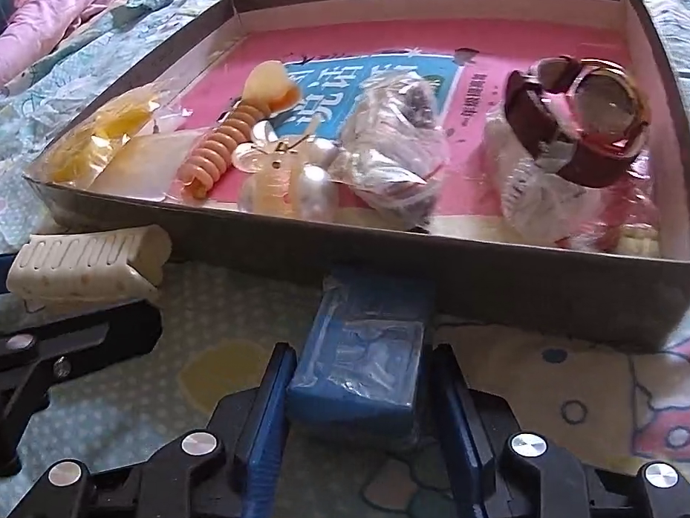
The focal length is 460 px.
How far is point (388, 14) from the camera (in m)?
0.290
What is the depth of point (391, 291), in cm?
11.7
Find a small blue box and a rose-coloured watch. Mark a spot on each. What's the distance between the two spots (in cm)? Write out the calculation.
Small blue box: at (352, 385), depth ≈ 9.9 cm
Rose-coloured watch: at (558, 133), depth ≈ 11.8 cm
Difference in the image plane ≈ 8.5 cm
Depth difference = 11.8 − 9.9 = 1.9 cm
Straight-line distance = √(difference in the image plane² + depth difference²) = √(8.5² + 1.9²) = 8.7 cm
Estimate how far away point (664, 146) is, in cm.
13.9
